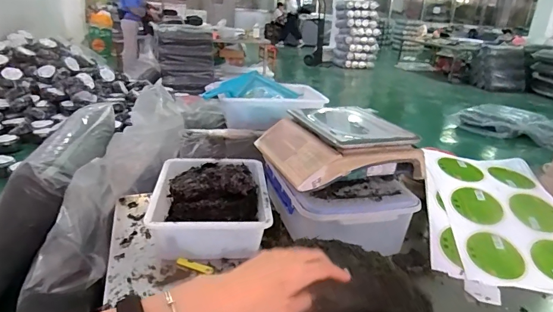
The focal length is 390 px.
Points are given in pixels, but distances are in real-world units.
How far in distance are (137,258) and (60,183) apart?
49.1 cm

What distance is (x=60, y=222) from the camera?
1.152m

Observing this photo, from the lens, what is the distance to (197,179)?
3.076 feet

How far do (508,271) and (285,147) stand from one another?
22.97 inches

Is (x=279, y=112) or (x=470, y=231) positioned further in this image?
(x=279, y=112)

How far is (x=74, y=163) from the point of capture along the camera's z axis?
1.279 meters

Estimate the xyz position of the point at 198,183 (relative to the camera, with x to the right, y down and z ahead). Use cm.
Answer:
(-18.5, 6.5, 92.7)

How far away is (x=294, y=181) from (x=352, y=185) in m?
0.160

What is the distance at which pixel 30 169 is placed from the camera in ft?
3.804

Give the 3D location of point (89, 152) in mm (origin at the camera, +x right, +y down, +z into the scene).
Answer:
(-688, -14, 1443)

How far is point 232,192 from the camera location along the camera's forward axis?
2.902 ft

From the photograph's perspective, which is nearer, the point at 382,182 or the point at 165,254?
the point at 165,254

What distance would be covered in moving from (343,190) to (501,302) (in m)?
0.397

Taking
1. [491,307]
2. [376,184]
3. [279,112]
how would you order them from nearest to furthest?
[491,307] → [376,184] → [279,112]

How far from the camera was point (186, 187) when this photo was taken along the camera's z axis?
0.932 meters

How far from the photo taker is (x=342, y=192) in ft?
2.919

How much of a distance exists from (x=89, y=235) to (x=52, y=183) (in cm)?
19.3

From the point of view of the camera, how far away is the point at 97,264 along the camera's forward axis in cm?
112.3

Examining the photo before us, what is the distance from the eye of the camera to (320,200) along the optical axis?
33.18 inches

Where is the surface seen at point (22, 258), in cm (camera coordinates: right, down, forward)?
(-82.4, 33.3, 127.4)

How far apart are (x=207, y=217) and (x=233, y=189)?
0.288ft

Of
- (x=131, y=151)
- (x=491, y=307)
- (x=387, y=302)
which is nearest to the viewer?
(x=387, y=302)
